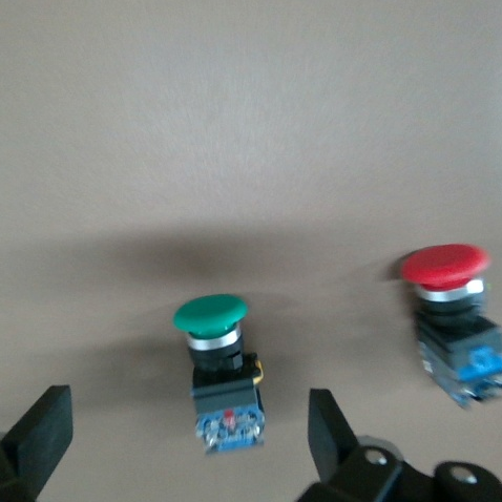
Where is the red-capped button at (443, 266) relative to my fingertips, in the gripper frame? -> right 122 mm, up 48 mm, forward 43 mm
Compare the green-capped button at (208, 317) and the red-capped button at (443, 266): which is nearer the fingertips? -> the green-capped button
